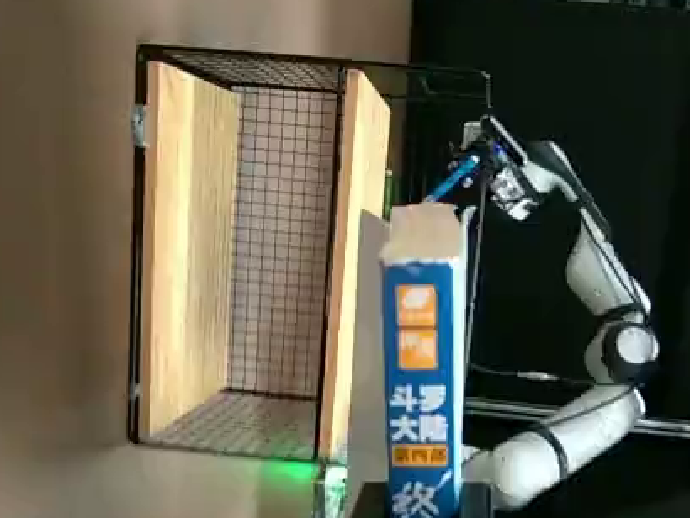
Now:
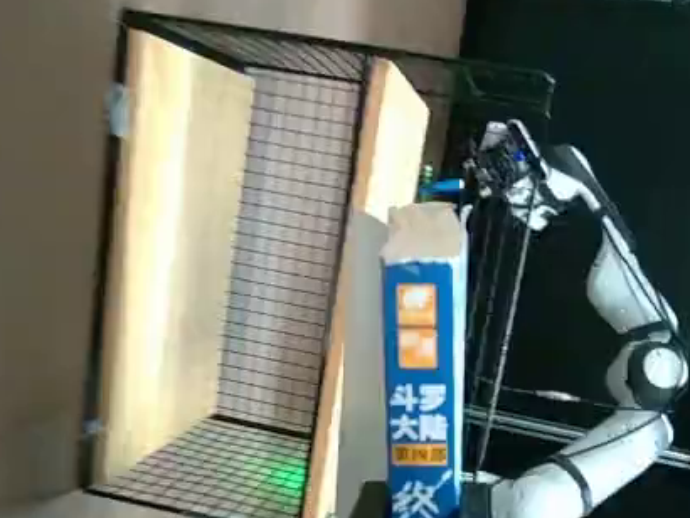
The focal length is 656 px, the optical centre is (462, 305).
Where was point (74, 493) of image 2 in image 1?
[126, 445]
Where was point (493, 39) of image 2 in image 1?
[441, 47]
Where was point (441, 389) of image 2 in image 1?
moved
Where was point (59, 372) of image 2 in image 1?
[110, 342]
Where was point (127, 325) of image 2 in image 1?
[158, 304]
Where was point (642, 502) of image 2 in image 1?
[616, 468]
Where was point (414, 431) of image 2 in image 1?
moved
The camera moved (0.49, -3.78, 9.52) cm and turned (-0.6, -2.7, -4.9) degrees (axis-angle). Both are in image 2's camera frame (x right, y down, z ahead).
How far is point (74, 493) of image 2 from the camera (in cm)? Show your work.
Match in image 1: (126, 445)
Lens distortion: small
Without the rotation = (126, 445) rotated by (0.6, 2.7, 4.9) degrees = (155, 408)
Disparity in y = 408 - 493 = -85 px
Pixels from centre = 408 - 305 = 103 px
Depth = (focal length · move down - pixels from centre · move ahead) / disparity = (656 · (-3.78) - 103 · 9.52) / (-85) = (-2479.68 - 980.56) / (-85) = -3460.24 / (-85) = 40.7 cm
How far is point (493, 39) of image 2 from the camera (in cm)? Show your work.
Match in image 1: (441, 47)
Lens distortion: small
Without the rotation = (441, 47) rotated by (0.6, 2.7, 4.9) degrees = (494, 39)
Disparity in x = 494 - 493 = 1 px, too small to triangulate
Estimated depth ≈ 155.5 cm
